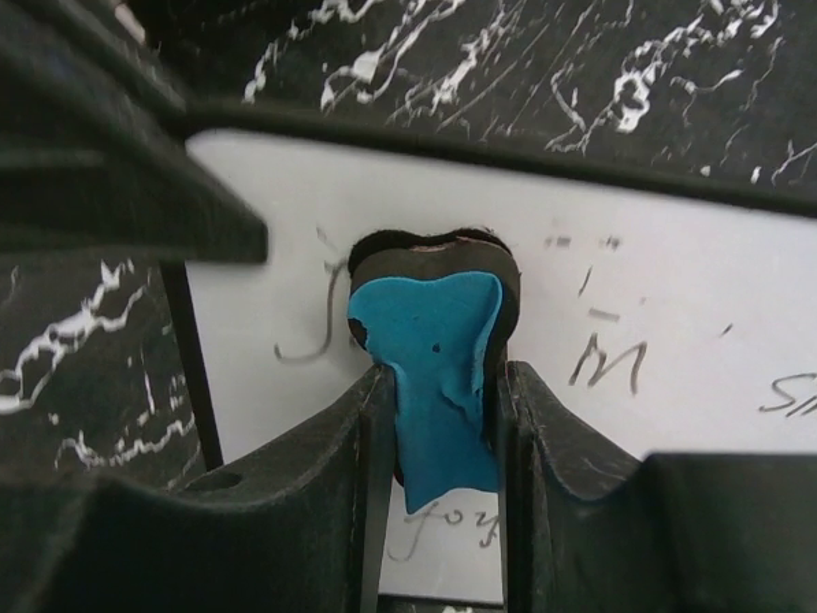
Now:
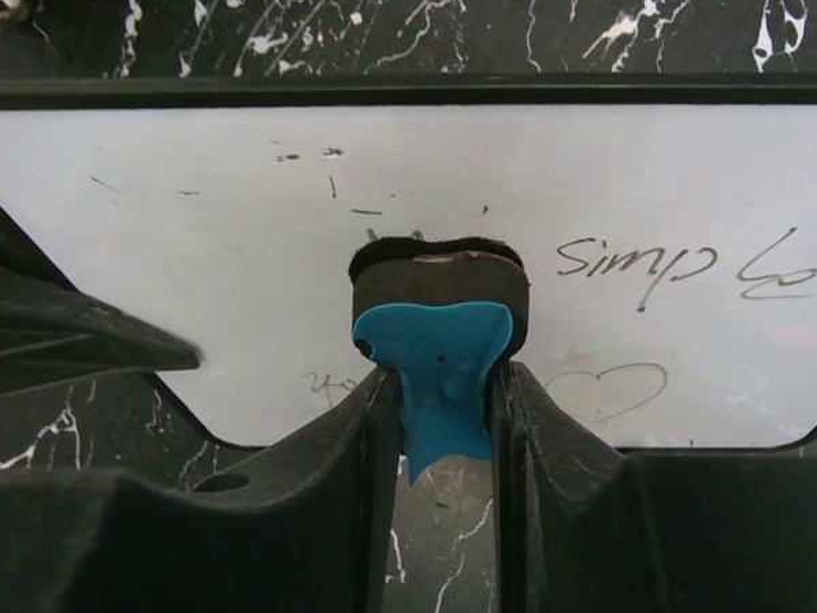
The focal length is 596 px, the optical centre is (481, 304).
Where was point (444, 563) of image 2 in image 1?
out of view
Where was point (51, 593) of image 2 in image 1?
on the gripper
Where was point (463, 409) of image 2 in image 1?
moved
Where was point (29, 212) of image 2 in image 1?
[287, 246]
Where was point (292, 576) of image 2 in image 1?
on the gripper
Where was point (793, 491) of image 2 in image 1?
on the gripper
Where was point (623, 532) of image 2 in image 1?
on the gripper
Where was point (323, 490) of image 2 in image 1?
on the gripper
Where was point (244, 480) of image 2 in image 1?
on the gripper
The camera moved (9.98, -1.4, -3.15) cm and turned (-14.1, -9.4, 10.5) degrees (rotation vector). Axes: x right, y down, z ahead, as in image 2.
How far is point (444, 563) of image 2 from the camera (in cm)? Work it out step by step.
Match in image 1: out of view, so can't triangulate
Estimated depth ≈ 32.7 cm
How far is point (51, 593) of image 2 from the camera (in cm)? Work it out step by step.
Match in image 1: it moves with the camera, so can't triangulate
Estimated depth ≈ 2.9 cm
